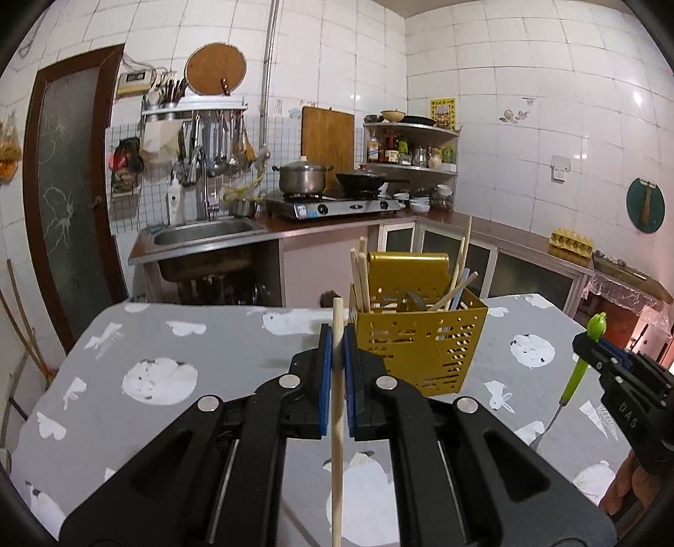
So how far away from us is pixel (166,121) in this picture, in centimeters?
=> Approximately 93cm.
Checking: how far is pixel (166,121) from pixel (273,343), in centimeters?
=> Approximately 125cm.
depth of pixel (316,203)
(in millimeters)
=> Approximately 1202mm.
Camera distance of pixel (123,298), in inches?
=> Approximately 45in.
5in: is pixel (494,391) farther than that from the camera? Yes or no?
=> Yes.
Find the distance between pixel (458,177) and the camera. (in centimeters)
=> Approximately 181cm.
